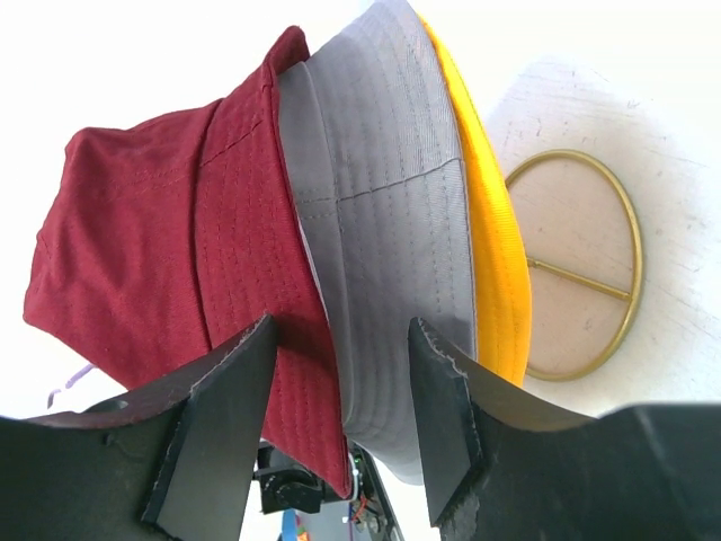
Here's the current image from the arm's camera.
If the image is rotated 180 degrees, which side of the dark red hat at pixel column 171, row 241 does the grey brim at pixel column 368, row 132 end up on: left or right?

left

For someone opposite the camera, to bring the grey brim at pixel column 368, row 132 closer to the dark red hat at pixel column 171, row 241, should I say move it to your right or left?

right

